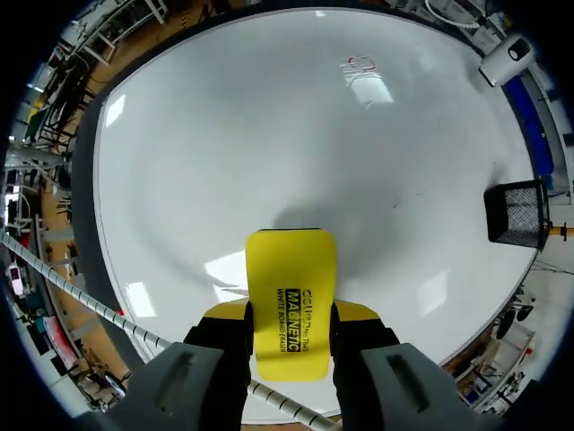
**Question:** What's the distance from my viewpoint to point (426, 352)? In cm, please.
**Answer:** Approx. 15.1 centimetres.

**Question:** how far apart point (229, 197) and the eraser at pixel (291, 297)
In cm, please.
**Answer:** Approx. 9.7 centimetres.

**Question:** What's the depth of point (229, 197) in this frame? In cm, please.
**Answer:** Approx. 15.0 centimetres.

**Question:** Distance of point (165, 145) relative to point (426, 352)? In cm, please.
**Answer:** Approx. 39.0 centimetres.

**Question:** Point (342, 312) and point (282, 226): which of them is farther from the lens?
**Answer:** Point (282, 226).

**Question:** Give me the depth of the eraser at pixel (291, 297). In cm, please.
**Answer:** Approx. 9.2 centimetres.

